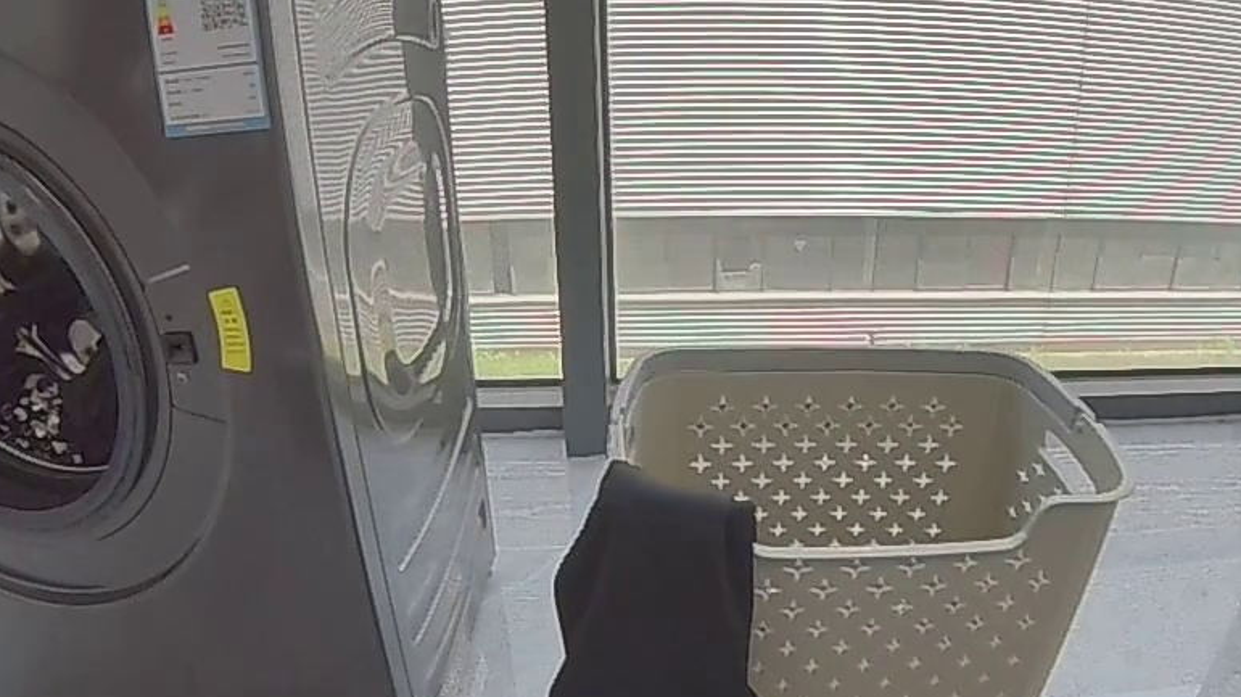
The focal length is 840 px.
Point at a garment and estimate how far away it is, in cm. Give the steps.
Pixel: (649, 643)
Edge pixels: (561, 634), (750, 649)
Apparent size = √((750 − 561)² + (649 − 634)²) = 190 px
True size ≈ 13.1 cm
Distance = focal length × true size / apparent size = 840 × 13.1 / 190 = 57.9 cm
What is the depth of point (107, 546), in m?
0.583
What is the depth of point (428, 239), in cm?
70.8
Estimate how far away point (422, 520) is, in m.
0.703
